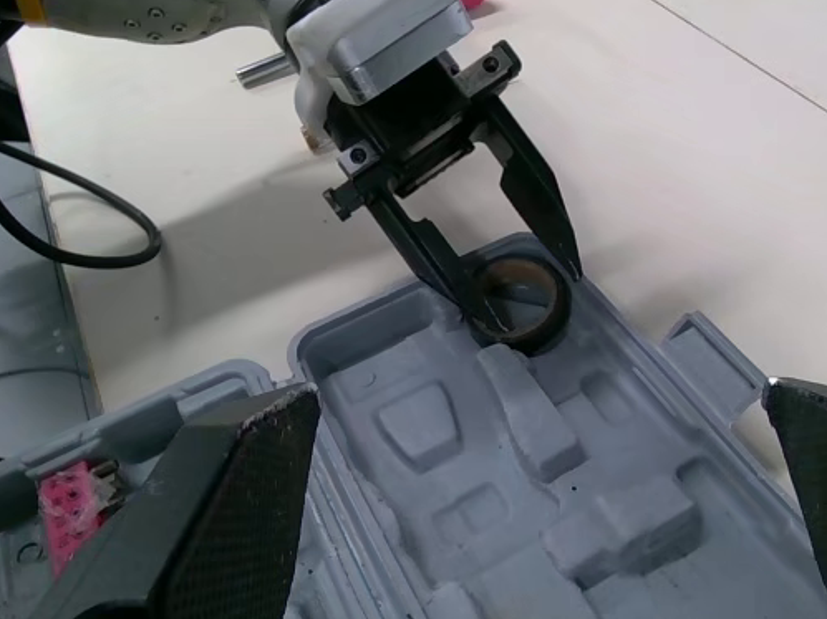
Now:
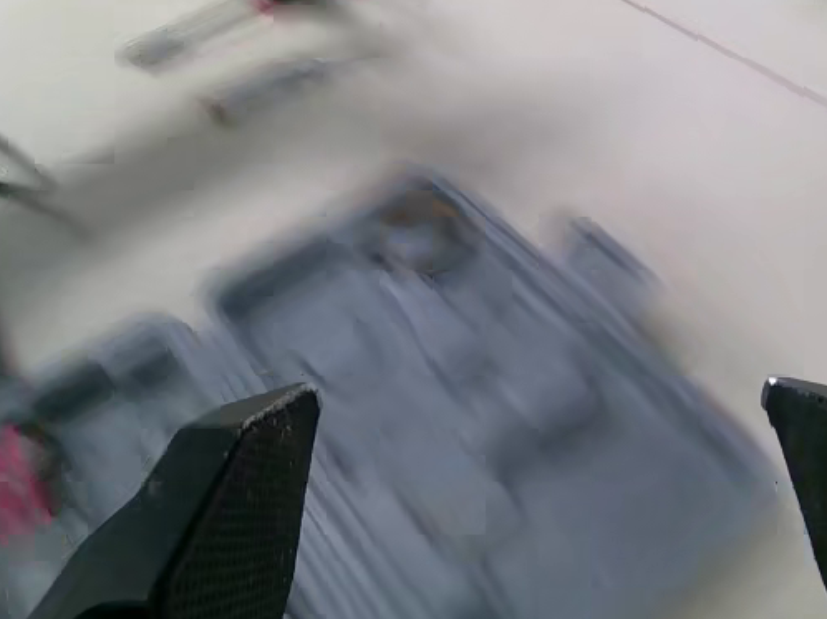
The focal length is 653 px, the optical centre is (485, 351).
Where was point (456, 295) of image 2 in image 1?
[552, 379]
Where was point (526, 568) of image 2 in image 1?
out of view
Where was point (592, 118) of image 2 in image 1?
[705, 199]
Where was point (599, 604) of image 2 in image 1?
out of view
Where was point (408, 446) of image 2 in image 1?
[485, 538]
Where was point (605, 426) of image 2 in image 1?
[702, 546]
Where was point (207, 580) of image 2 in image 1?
on the gripper
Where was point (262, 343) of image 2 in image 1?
[343, 402]
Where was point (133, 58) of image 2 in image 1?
[249, 91]
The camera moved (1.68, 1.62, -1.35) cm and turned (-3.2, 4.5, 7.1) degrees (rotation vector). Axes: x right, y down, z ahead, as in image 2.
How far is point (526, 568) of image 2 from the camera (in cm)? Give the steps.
Match in image 1: out of view, so can't triangulate
Depth by eye ≈ 20.0 cm
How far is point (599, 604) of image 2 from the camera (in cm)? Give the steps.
Match in image 1: out of view, so can't triangulate
Depth by eye ≈ 19.1 cm
